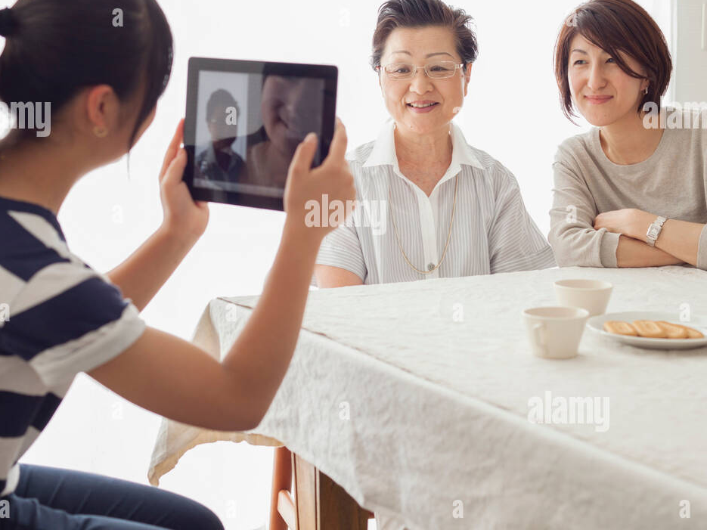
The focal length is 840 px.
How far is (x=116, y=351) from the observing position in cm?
73

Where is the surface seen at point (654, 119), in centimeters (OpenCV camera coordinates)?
(63, -31, 176)

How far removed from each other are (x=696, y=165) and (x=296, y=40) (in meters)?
1.06

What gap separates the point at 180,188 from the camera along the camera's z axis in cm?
102

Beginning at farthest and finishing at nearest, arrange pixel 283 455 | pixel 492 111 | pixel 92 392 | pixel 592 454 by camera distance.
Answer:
pixel 492 111, pixel 92 392, pixel 283 455, pixel 592 454

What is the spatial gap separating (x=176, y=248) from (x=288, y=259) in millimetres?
237

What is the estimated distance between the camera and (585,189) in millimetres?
1747

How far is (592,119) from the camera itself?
1.76 m

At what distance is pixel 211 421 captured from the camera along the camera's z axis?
796 mm

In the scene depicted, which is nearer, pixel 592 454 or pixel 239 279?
pixel 592 454

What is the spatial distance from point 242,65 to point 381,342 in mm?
370

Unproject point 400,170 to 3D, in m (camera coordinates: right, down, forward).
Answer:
(0.10, -0.21, 1.85)

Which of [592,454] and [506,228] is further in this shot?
[506,228]

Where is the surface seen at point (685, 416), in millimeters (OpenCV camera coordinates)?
(293, 133, 748)

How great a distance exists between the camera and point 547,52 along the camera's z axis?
2.60 metres

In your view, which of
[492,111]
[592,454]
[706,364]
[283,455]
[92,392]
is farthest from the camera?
[492,111]

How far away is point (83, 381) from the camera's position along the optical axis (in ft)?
6.76

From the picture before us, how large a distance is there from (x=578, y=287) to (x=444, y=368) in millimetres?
319

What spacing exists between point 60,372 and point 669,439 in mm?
513

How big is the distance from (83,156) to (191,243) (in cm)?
26

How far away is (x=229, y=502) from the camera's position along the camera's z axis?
2.24m

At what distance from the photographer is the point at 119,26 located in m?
0.78

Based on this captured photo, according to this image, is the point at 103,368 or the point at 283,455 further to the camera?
the point at 283,455
